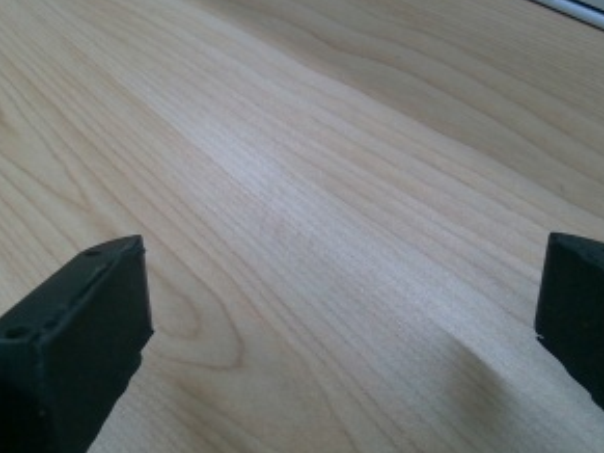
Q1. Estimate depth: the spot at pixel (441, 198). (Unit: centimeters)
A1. 13.9 cm or so.

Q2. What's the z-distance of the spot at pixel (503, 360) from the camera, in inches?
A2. The depth is 4.5 in.

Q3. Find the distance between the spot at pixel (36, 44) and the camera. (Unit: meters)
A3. The depth is 0.174 m.

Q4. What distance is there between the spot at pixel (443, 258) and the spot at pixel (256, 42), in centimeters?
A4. About 11.0 cm, straight-line.

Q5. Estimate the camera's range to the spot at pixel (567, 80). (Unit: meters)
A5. Maybe 0.167 m.

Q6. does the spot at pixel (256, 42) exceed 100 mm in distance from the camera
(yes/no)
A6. yes

